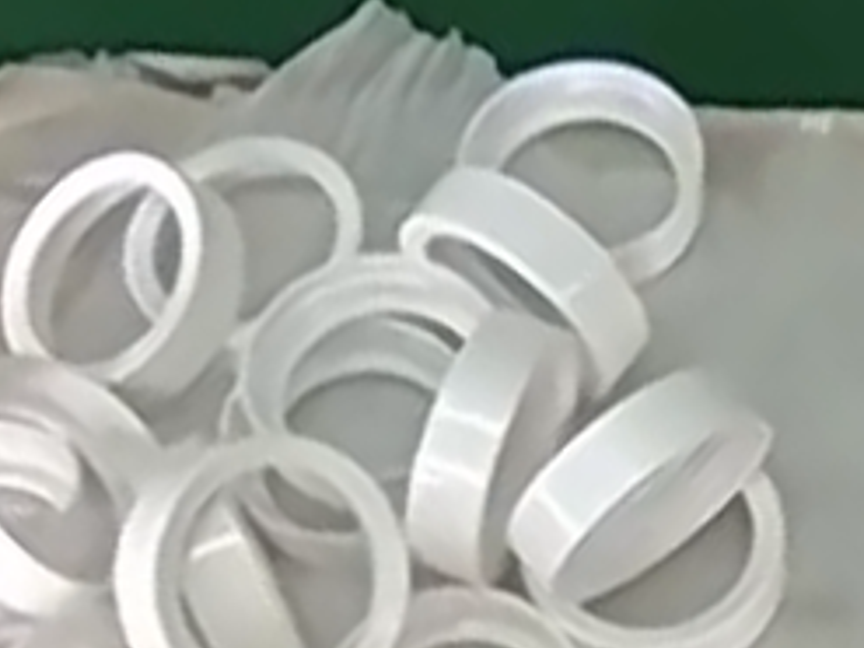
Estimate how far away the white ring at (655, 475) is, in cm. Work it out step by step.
Endpoints: (528, 589), (745, 404)
True size ≈ 5.4 cm
Size in pixels = √((745 - 528)² + (589 - 404)²) = 285 px
Focal length ≈ 2240 px
Distance from the camera = focal length × true size / size in pixels = 2240 × 5.4 / 285 = 42.4 cm
